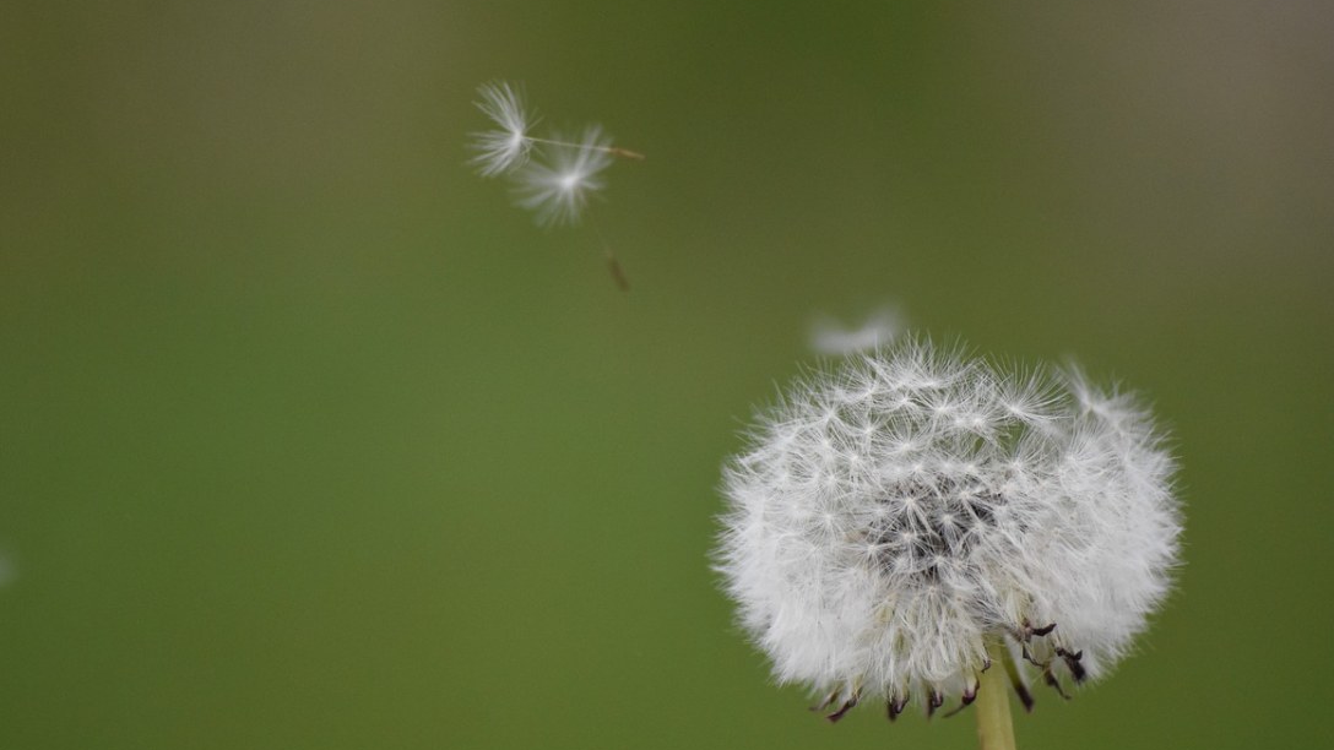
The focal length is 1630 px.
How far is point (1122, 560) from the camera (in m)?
0.137
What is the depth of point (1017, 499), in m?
0.137
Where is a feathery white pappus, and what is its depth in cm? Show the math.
Location: (944, 528)
Edges: (719, 542), (1178, 511)
Size in the image = √((1178 − 719)² + (542 − 511)²) = 460 px
Physical size ≈ 3.9 cm
Distance = focal length × physical size ÷ size in the image = 1630 × 3.9 ÷ 460 = 13.8 cm
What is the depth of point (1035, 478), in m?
0.138
